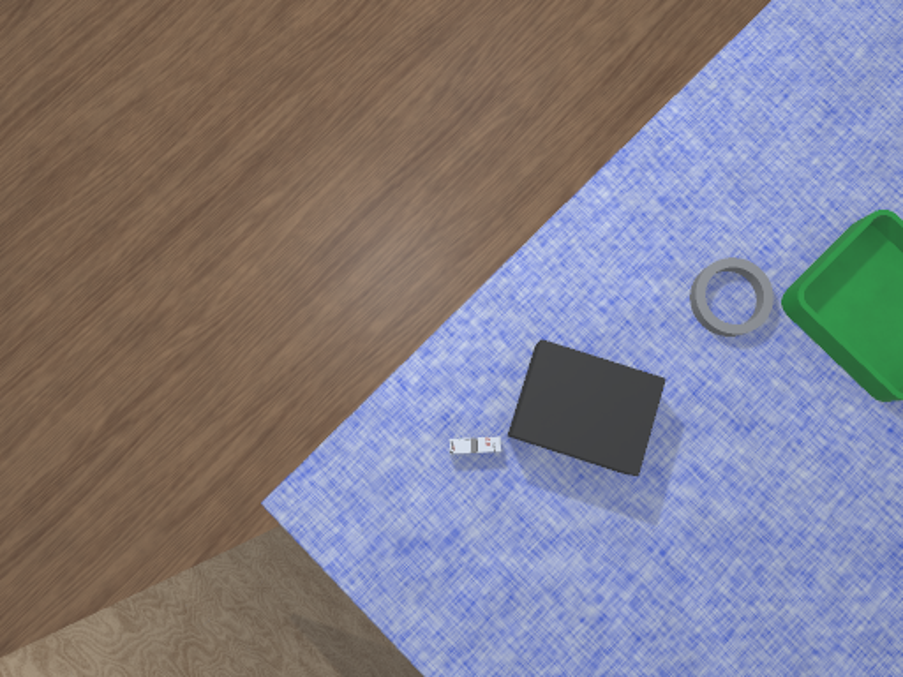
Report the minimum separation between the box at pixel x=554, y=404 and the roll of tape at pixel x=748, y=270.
around 10.5 cm
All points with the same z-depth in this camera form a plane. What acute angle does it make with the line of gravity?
around 82°
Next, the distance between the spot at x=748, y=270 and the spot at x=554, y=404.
around 32.2 cm
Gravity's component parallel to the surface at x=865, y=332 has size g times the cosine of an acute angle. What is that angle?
around 90°
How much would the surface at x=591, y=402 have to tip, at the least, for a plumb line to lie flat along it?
around 90°
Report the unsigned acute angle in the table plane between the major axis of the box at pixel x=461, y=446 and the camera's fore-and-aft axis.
around 86°
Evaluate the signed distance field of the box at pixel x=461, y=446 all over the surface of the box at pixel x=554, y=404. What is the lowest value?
around 1.0 cm
